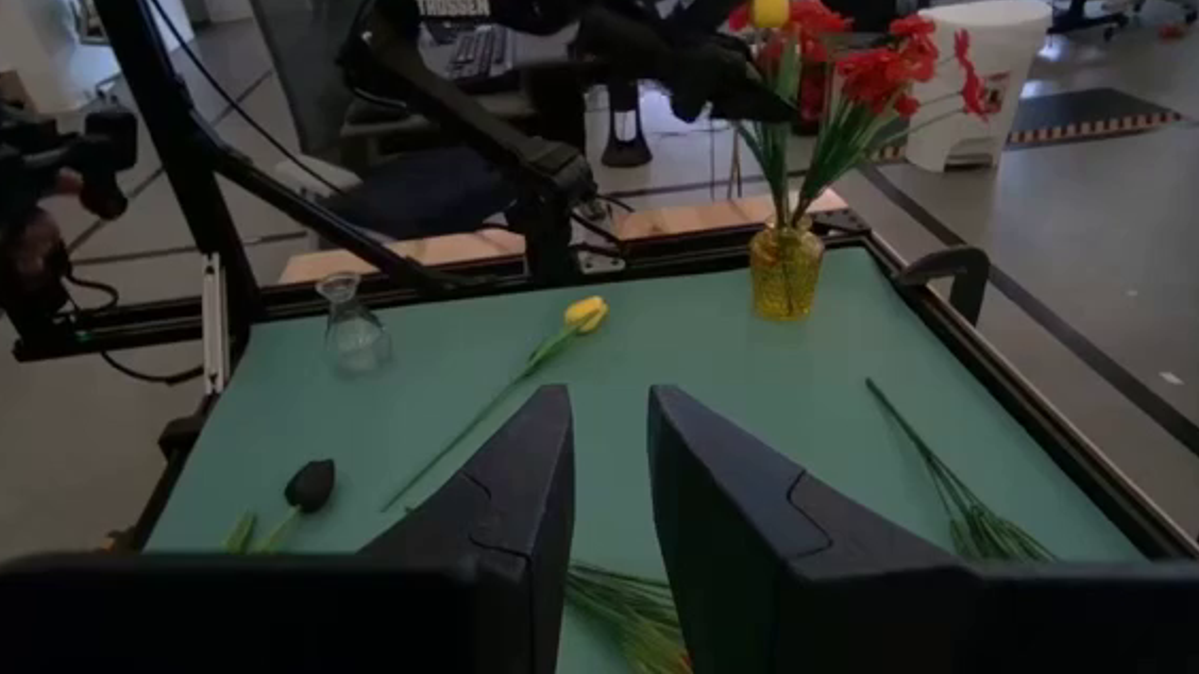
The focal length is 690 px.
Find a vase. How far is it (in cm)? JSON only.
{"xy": [785, 247], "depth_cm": 69.1}
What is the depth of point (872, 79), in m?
0.591
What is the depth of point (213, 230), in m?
0.742
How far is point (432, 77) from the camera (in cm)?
76.3
